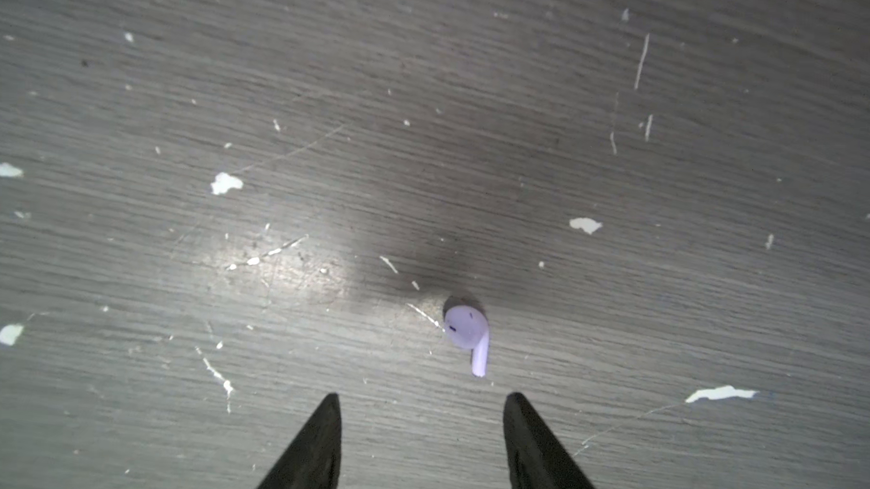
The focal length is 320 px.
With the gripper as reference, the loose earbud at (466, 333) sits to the right.
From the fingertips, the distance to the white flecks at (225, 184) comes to 0.098 m.
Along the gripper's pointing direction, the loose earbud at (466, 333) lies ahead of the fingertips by 0.032 m.
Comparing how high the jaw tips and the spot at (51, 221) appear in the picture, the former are lower.
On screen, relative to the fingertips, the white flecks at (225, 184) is higher.
